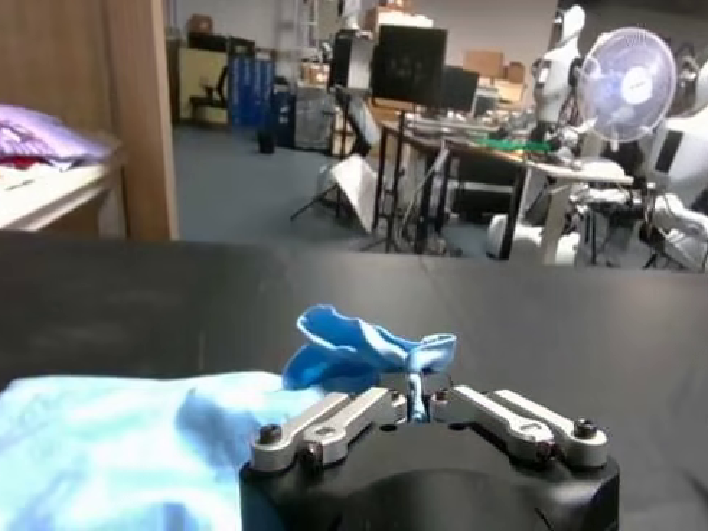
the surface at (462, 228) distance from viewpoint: 3.7 meters
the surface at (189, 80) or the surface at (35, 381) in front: the surface at (35, 381)
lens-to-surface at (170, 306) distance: 0.5 meters
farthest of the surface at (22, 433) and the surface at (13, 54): the surface at (13, 54)
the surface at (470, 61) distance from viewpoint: 6.7 meters
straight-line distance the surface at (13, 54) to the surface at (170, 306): 1.1 meters
